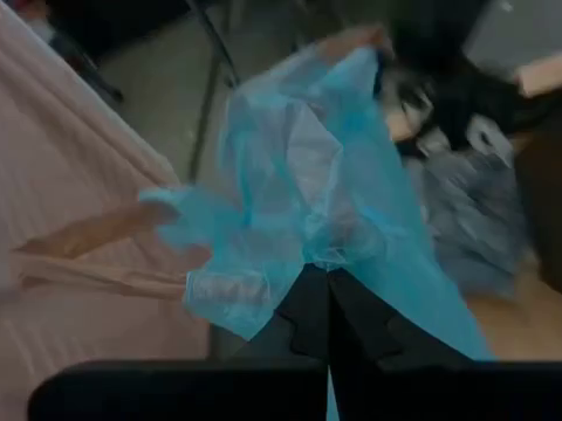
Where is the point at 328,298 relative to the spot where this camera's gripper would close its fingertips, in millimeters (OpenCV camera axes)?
(-3, -1, -28)

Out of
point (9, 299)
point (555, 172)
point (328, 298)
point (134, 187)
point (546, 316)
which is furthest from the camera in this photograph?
point (134, 187)

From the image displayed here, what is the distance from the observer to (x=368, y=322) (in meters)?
0.069

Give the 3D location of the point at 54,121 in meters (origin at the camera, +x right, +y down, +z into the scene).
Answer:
(-0.646, -0.255, 1.093)

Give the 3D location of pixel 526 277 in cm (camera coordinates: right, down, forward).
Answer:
(35.1, 9.6, 52.8)

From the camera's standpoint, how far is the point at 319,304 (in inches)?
3.03

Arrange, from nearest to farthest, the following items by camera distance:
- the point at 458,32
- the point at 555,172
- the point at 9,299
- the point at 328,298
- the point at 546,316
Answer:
1. the point at 328,298
2. the point at 458,32
3. the point at 555,172
4. the point at 546,316
5. the point at 9,299

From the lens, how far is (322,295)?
0.269 ft

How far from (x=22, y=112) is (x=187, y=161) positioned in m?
1.622

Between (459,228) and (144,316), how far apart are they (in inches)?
38.97

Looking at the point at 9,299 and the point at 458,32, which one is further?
the point at 9,299

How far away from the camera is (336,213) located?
0.127 m

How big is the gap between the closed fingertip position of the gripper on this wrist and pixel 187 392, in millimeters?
77

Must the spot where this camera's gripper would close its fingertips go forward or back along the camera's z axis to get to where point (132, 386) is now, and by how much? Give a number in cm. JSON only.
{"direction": "back", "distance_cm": 7.4}

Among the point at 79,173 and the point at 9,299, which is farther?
the point at 79,173

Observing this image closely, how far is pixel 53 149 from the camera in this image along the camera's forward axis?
3.476 feet

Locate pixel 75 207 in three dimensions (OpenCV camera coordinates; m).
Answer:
(-0.571, -0.008, 1.066)

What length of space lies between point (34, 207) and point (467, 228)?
38.38 inches

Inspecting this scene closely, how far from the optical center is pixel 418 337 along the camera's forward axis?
0.063m

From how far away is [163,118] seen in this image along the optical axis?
126.44 inches

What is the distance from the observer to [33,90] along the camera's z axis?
106.0 cm

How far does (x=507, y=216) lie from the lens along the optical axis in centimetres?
47.5

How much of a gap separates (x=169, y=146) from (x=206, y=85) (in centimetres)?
69.8

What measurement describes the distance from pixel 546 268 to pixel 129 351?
102.0 cm

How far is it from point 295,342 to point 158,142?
3121mm

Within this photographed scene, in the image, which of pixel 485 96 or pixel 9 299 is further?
pixel 9 299

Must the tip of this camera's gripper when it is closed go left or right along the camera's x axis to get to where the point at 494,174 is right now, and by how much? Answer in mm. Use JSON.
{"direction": "right", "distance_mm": 263}
